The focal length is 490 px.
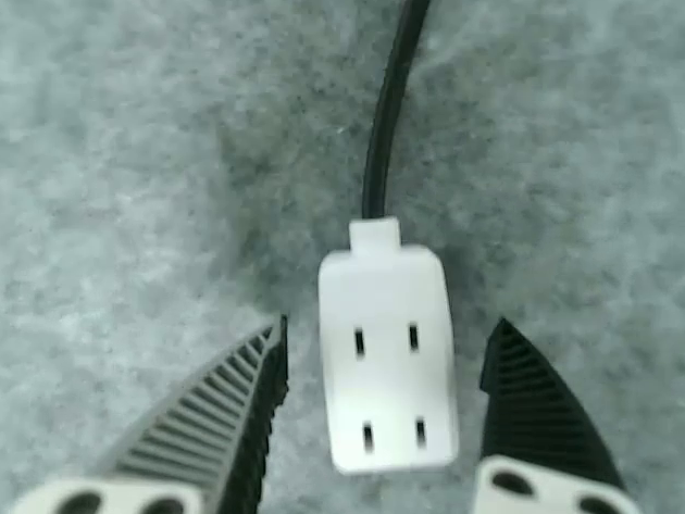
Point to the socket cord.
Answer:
(391, 117)

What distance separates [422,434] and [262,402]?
38mm

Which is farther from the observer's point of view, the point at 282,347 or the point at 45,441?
the point at 45,441

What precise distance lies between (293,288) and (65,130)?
0.068m

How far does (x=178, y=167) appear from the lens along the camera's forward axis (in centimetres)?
12.1

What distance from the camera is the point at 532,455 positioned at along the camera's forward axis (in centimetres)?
8.0

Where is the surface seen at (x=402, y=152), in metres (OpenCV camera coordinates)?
(0.015, -0.025, 0.118)

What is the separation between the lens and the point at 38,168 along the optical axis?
12.3cm

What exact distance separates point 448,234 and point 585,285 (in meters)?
0.036

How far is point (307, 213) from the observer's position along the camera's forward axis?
0.122 m

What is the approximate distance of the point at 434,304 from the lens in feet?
0.343

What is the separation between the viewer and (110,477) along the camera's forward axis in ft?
0.242

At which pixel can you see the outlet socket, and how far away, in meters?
(386, 356), 0.107 meters

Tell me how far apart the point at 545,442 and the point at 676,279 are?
6.7cm

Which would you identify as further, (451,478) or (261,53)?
(451,478)

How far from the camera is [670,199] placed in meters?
0.118

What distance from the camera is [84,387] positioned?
0.443 ft

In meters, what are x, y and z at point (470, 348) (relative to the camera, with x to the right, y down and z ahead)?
(0.033, 0.024, 0.128)
